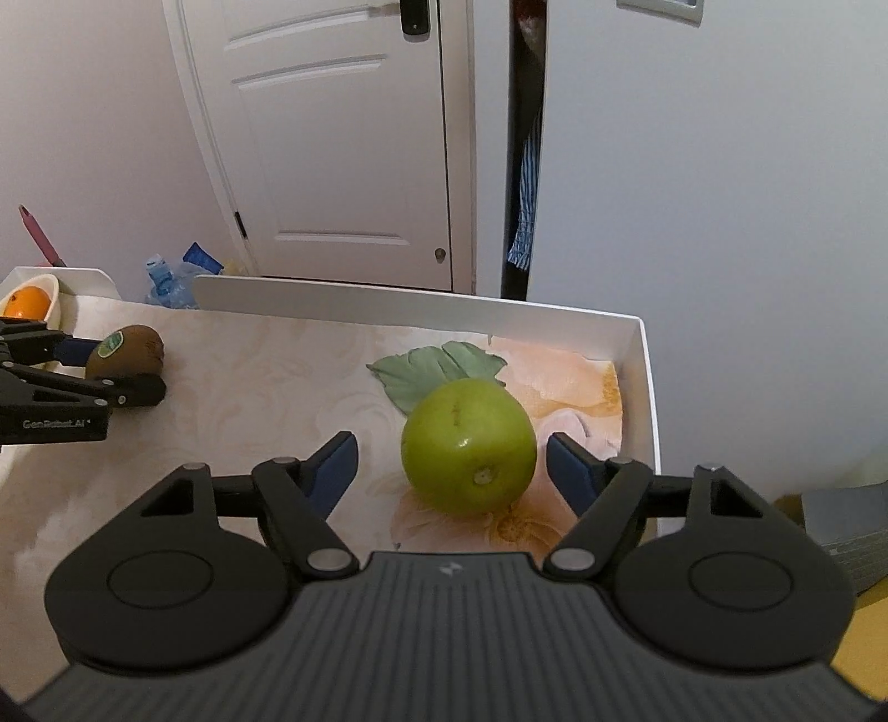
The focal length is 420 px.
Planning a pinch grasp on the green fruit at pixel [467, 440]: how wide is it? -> Approximately 5 cm
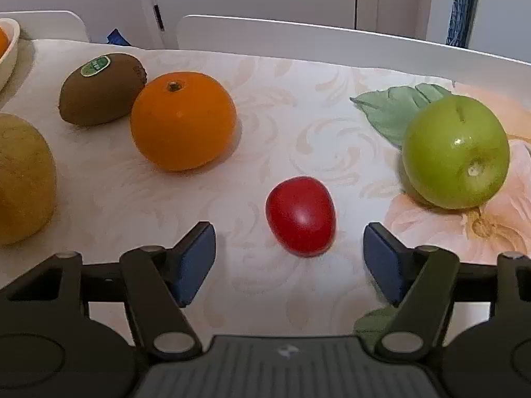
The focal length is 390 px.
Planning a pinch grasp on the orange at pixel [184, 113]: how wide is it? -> Approximately 6 cm
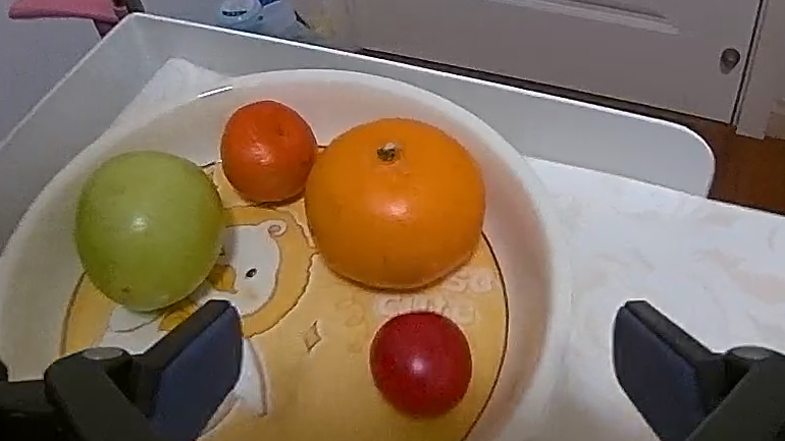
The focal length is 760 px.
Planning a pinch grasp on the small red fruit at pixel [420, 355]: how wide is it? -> Approximately 3 cm
